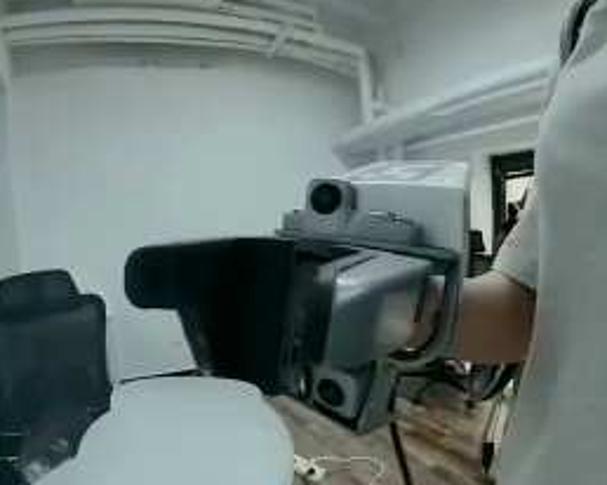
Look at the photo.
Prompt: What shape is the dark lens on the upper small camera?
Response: The lens is round.

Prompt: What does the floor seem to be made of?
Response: The floor seems to be made of wood or wood-look planks.

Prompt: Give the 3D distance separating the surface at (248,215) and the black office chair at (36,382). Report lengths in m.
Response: 2.24 meters

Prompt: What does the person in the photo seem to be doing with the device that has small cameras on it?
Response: Holding it up by hand

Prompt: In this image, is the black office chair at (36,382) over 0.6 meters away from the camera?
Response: yep

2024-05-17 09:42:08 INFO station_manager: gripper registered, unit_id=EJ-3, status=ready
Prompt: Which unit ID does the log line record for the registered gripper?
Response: EJ-3

